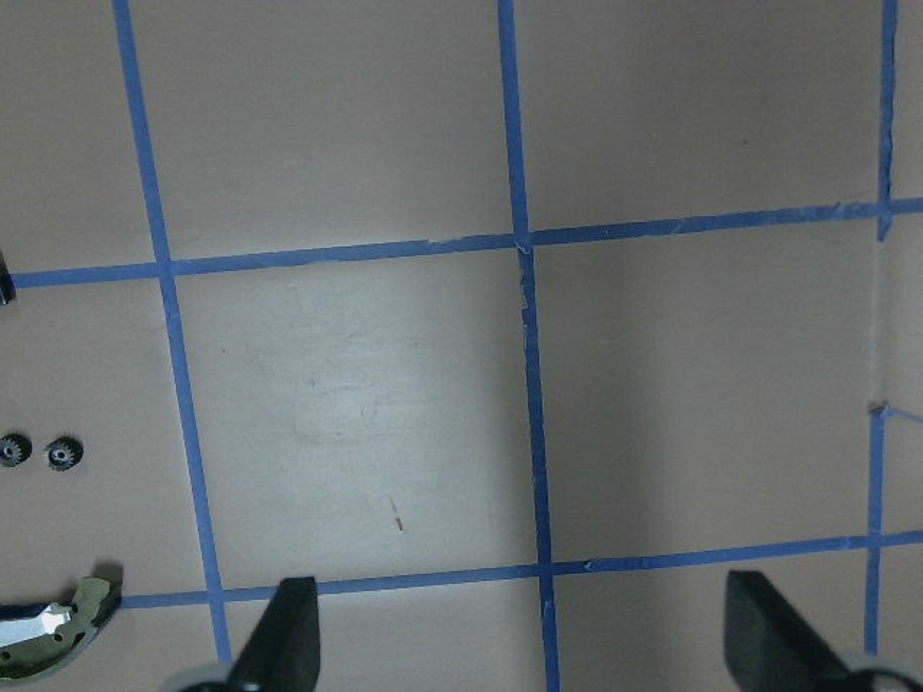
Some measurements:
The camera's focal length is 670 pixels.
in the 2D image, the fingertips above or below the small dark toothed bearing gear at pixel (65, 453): below
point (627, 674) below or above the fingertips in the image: below
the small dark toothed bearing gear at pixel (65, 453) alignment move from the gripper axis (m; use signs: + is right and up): (-0.290, -0.049)
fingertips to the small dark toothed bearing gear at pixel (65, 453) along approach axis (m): 0.294
